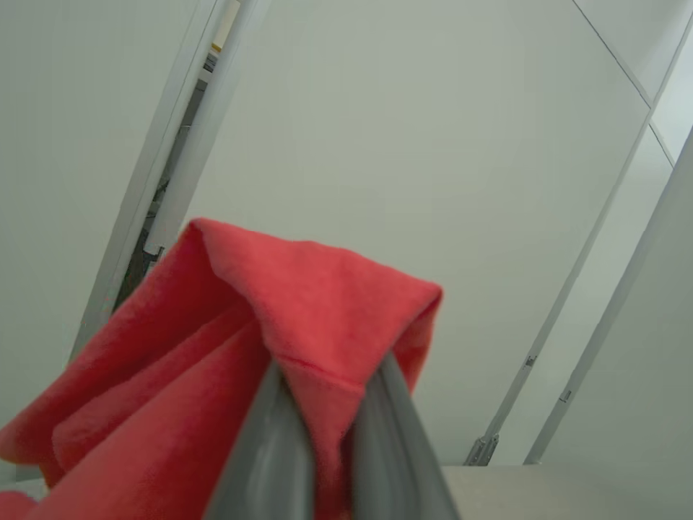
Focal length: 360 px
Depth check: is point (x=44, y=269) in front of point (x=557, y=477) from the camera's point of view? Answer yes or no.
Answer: yes
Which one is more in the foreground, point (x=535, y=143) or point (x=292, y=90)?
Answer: point (x=292, y=90)
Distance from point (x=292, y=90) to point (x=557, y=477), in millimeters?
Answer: 780 mm
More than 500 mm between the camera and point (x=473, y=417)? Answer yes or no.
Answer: yes
